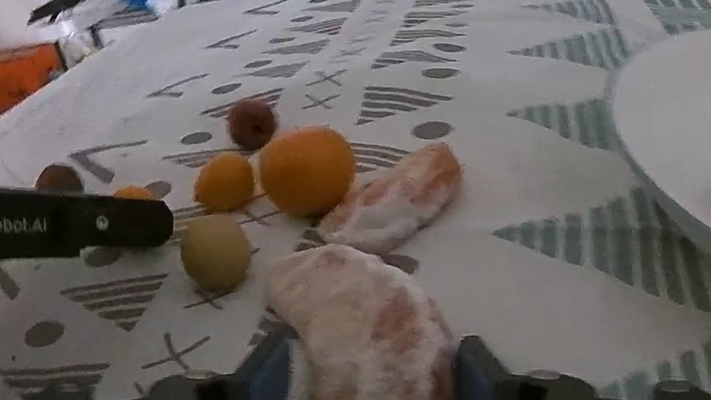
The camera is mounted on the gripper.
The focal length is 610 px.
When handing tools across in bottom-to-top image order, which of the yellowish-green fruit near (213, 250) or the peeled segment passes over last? The yellowish-green fruit
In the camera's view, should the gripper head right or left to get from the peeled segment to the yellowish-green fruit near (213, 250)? Left
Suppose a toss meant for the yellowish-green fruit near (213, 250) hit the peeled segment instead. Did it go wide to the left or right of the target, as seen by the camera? Right
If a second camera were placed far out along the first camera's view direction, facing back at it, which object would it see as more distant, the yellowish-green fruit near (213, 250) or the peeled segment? The peeled segment
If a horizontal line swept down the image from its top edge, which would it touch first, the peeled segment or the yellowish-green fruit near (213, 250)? The yellowish-green fruit
